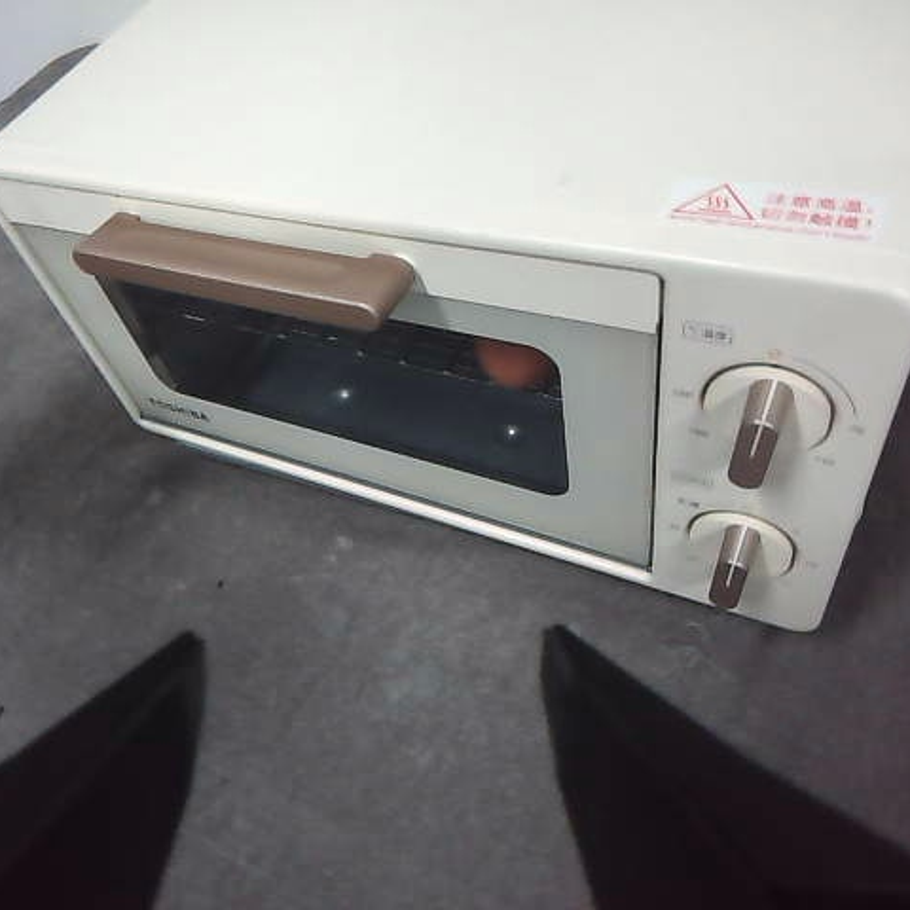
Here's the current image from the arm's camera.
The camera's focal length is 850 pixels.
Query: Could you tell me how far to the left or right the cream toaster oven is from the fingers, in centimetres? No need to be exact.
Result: Right: 6cm.
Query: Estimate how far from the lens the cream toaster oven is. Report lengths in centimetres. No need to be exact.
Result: 25cm.
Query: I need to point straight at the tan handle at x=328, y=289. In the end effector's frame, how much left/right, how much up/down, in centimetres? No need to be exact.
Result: Left: 1cm, up: 2cm.
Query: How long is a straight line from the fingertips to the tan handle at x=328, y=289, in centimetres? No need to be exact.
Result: 17cm.
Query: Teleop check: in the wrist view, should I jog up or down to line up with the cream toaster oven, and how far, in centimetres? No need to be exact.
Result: Up: 3cm.
